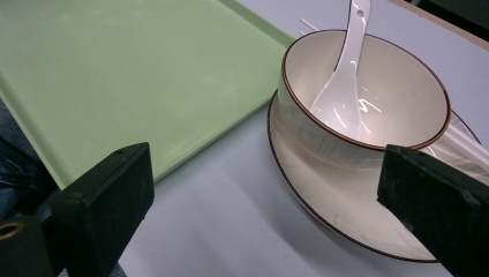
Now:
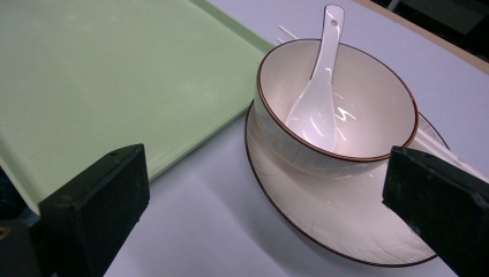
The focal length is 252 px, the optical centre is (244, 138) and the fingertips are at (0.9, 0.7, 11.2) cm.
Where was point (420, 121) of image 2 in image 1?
[452, 115]
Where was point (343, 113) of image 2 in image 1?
[367, 106]
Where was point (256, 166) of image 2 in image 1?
[279, 157]
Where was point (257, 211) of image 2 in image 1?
[280, 202]
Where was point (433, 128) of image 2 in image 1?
[463, 123]
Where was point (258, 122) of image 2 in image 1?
[282, 113]
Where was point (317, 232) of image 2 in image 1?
[341, 224]
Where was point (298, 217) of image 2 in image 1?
[321, 209]
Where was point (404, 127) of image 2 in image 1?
[433, 120]
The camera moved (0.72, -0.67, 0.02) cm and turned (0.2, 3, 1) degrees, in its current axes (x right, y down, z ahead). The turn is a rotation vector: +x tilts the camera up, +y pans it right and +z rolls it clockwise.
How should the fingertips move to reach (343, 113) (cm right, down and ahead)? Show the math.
Same point in image 1: (367, 106)
Lens distortion: small
With the camera's turn undone = (367, 106) rotated by (-0.2, -3, -1) degrees = (350, 106)
Parallax in x = 350 - 343 = 7 px, too small to triangulate
Depth ~ 23.0 cm
Right of the camera = (x - centre x) * depth / focal length = (343 - 244) * 23.0 / 252 = 9.0 cm
Down from the camera = (y - centre y) * depth / focal length = (113 - 138) * 23.0 / 252 = -2.3 cm
From the fingertips = (right, down, depth) - fingertips = (9.0, -2.3, 23.0) - (0.9, 0.7, 11.2) = (8.1, -3.0, 11.8) cm
Is that point where the fingertips would close? no
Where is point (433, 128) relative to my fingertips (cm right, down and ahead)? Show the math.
Same point in image 1: (463, 123)
Lens distortion: small
With the camera's turn undone = (463, 123) rotated by (-0.2, -3, -1) degrees = (441, 121)
Parallax in x = 441 - 433 = 8 px, too small to triangulate
Depth ~ 23.0 cm
Right of the camera ~ 17.5 cm
Down from the camera ~ -0.9 cm
From the fingertips = (right, down, depth) - fingertips = (17.5, -0.9, 23.0) - (0.9, 0.7, 11.2) = (16.6, -1.6, 11.8) cm
Is that point where the fingertips would close? no
